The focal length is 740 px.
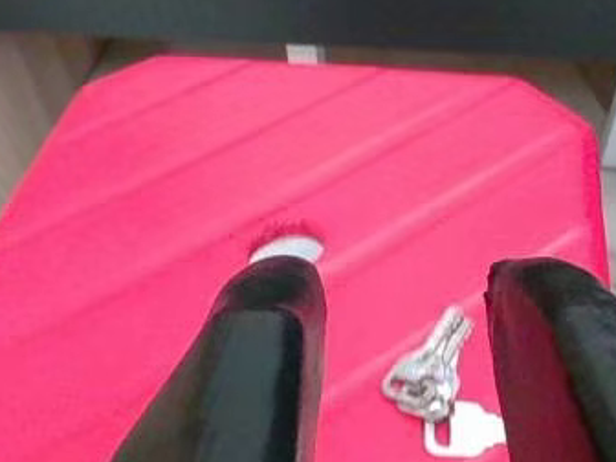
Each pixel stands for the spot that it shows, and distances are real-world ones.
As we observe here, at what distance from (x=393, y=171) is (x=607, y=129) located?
0.703 m

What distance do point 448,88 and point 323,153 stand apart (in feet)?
0.248

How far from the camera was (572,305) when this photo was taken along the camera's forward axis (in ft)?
0.233

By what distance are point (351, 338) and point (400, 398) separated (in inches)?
1.20

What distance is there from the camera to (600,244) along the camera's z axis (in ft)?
0.929

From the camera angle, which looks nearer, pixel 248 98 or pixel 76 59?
pixel 248 98

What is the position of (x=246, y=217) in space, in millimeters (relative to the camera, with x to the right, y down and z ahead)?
(-25, -5, 307)

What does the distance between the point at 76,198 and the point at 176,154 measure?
0.047 metres

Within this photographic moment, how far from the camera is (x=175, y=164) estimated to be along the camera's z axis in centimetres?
33.6

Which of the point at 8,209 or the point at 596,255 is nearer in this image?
the point at 596,255

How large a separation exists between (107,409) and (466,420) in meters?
0.120

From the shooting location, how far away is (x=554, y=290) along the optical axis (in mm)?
75

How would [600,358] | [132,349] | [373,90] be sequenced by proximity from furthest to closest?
[373,90]
[132,349]
[600,358]

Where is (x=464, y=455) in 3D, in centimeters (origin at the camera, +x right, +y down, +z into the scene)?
(4.9, 7.1, 22.4)

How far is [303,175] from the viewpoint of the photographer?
0.323 m

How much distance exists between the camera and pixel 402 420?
234 millimetres

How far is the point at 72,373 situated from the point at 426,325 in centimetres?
12.5

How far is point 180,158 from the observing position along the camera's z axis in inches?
13.33

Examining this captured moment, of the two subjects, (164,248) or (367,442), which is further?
(164,248)

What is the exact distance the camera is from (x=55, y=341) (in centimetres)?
27.2

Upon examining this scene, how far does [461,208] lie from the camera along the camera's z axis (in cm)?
30.1

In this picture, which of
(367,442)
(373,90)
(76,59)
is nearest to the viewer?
(367,442)

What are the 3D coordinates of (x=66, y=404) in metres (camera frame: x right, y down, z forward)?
(-0.081, 0.059, 0.253)
